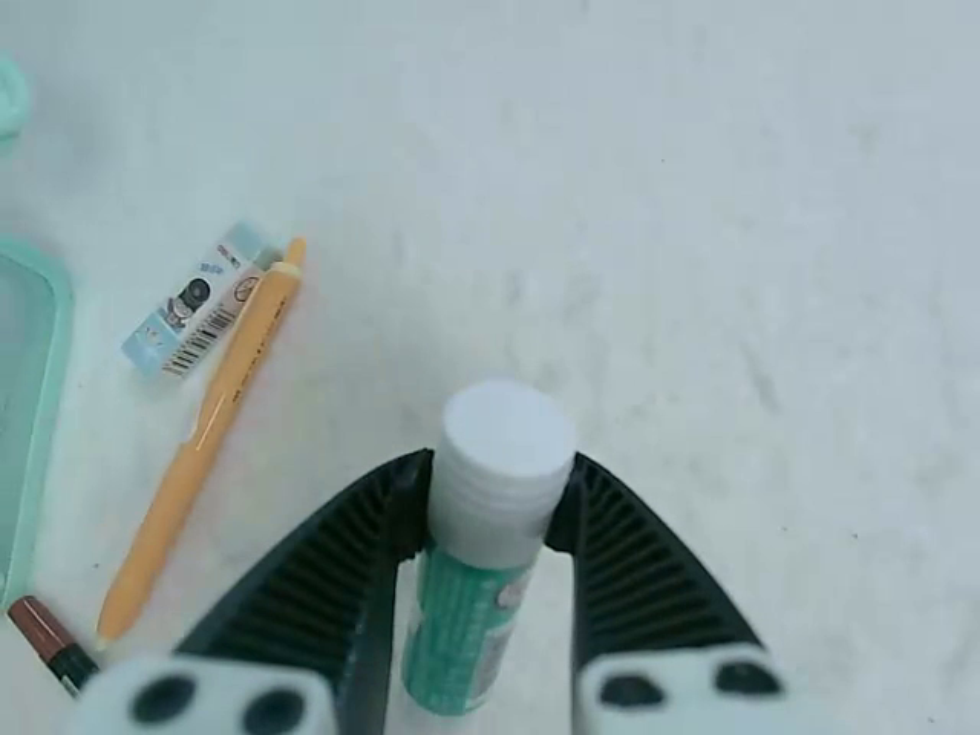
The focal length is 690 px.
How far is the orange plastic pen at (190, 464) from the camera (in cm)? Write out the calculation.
Real size: about 14.4 cm
Edges: (104, 644), (299, 240)
Size in pixels = sqrt((299 - 104)^2 + (644 - 240)^2) = 449 px
Depth = focal length * real size / size in pixels = 690 * 14.4 / 449 = 22.1 cm
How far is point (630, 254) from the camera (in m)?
0.222
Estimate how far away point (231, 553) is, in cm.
22.4
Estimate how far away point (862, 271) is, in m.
0.206
